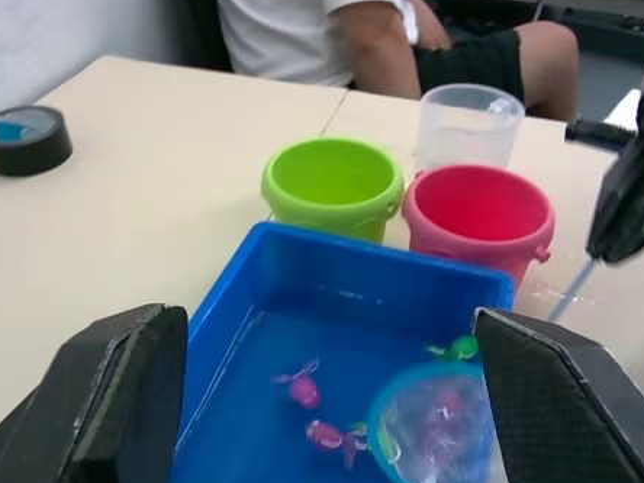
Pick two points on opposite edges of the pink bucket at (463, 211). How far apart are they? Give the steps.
Physical size ≈ 11.4 cm
Opposite edges: (406, 192), (550, 242)
Size in pixels = √((550 - 406)² + (242 - 192)²) = 152 px
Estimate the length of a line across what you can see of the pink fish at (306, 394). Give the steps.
Physical size ≈ 2.6 cm
Opposite edges: (297, 373), (313, 408)
Size in pixels = √((313 - 297)² + (408 - 373)²) = 38 px
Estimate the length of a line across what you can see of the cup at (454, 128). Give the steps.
Physical size ≈ 8.9 cm
Opposite edges: (419, 128), (518, 128)
Size in pixels = 518 - 419 = 99 px
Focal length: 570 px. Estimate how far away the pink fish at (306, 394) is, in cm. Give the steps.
Distance = focal length · physical size / size in pixels = 570 · 2.6 / 38 = 39.0 cm
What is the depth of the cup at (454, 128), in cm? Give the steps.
Distance = focal length · physical size / size in pixels = 570 · 8.9 / 99 = 51.2 cm
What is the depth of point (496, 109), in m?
0.542
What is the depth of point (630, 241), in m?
0.279
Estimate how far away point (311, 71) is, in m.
1.033
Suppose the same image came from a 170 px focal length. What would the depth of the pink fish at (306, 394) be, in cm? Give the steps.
Distance = focal length · physical size / size in pixels = 170 · 2.6 / 38 = 11.6 cm
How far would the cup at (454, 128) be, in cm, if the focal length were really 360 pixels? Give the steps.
Distance = focal length · physical size / size in pixels = 360 · 8.9 / 99 = 32.4 cm
